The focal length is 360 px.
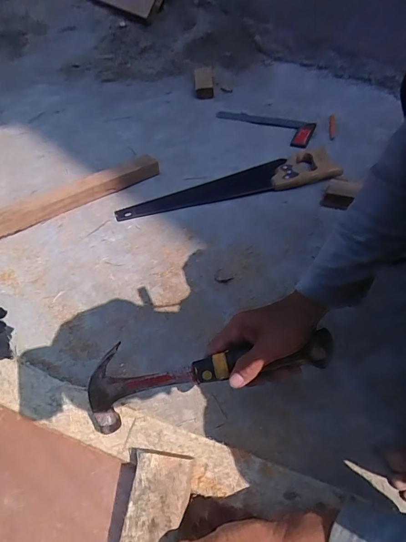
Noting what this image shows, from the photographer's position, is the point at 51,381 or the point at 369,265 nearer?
the point at 369,265

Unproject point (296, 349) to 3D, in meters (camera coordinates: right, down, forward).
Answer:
(0.099, 0.082, 0.380)

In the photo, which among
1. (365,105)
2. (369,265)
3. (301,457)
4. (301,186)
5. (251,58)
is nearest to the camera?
(369,265)

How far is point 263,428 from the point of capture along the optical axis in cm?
48.9

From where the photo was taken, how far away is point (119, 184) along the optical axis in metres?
0.855

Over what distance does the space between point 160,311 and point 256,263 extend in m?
0.202

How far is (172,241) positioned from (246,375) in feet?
1.323

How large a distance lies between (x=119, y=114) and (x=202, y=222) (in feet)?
1.977

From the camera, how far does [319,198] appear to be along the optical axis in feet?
2.619

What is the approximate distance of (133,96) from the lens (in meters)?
1.209

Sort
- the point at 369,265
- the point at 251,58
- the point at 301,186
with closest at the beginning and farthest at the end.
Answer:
1. the point at 369,265
2. the point at 301,186
3. the point at 251,58

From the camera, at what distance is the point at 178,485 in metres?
0.378

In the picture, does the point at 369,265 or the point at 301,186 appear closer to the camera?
the point at 369,265

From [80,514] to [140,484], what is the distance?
110 millimetres

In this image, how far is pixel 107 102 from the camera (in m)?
1.201

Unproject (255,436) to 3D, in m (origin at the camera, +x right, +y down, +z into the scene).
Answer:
(0.070, 0.221, 0.482)

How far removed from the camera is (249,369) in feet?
1.229

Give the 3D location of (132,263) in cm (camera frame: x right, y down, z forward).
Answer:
(-13.5, -1.4, 69.4)

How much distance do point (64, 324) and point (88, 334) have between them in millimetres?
48

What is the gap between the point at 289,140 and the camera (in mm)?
969

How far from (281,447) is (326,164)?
638 mm

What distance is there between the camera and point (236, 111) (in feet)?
3.599

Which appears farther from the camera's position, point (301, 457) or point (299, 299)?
point (301, 457)
